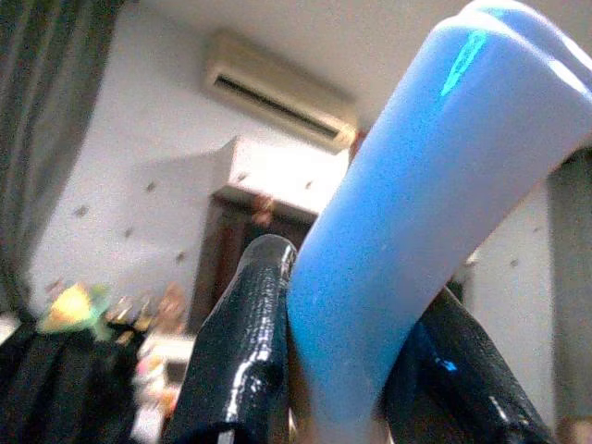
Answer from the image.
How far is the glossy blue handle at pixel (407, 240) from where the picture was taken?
60 mm from the camera.

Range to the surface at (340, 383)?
Estimated at 67 mm.

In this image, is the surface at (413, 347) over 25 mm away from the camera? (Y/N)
Y

